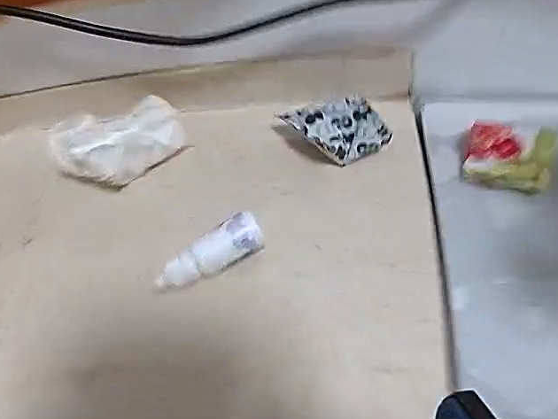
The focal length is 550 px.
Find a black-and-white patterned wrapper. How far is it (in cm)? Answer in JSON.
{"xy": [338, 127], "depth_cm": 35.0}
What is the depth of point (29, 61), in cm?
39.7
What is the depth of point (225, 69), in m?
0.384
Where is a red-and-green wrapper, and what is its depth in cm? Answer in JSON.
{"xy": [511, 153], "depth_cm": 31.0}
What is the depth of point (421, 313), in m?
0.290
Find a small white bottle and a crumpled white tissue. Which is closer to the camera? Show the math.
Small white bottle: at (213, 249), depth ≈ 33.2 cm
Crumpled white tissue: at (115, 146), depth ≈ 38.0 cm
Comparison: 33.2 < 38.0
Closer: small white bottle
